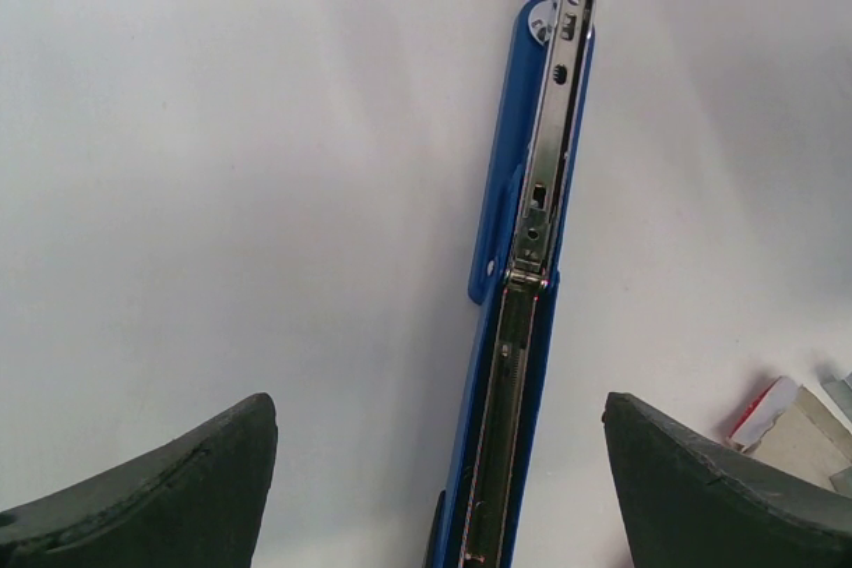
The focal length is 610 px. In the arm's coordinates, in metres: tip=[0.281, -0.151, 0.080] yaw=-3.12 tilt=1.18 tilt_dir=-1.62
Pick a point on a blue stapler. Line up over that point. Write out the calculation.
Blue stapler: pixel (520, 233)
Spot straight below the gripper: (408, 444)
Offset right in the image ~ 0.036 m
Offset up in the image ~ 0.072 m
Image right, in the arm's axes = (cos(yaw), sin(yaw)) = (cos(-3.12), sin(-3.12)) = (-1.000, -0.022)
Image up, in the arm's axes = (-sin(yaw), cos(yaw)) = (0.022, -1.000)
Move = offset right * image right + offset up * image up = 0.036 * (-1.000, -0.022) + 0.072 * (0.022, -1.000) = (-0.034, -0.073) m
Target = tip + move = (0.281, -0.151) + (-0.034, -0.073) = (0.247, -0.224) m
Distance to move = sqrt((-0.034)**2 + (-0.073)**2) = 0.081 m
Already lined up (within 0.02 m)? 0.081 >= 0.02, so no
